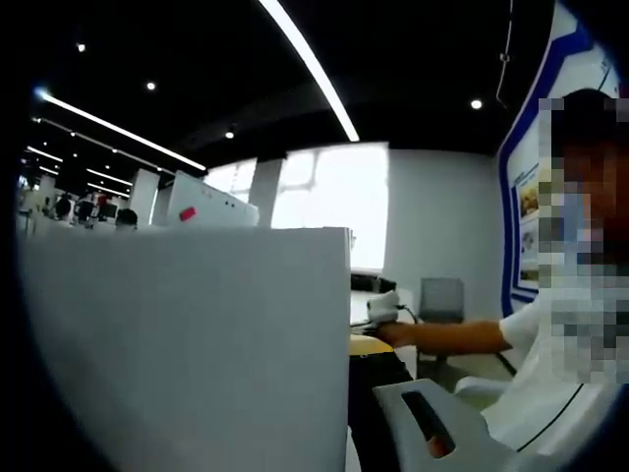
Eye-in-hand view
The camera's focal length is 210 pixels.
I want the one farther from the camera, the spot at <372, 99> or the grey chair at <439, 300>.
The spot at <372, 99>

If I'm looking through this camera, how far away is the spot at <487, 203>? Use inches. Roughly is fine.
~83 inches

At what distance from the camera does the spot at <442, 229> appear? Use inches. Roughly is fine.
~90 inches

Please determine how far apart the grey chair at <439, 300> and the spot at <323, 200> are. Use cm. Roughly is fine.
~204 centimetres

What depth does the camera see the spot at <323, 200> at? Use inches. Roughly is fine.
~116 inches

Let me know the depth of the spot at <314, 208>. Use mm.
~2962 millimetres

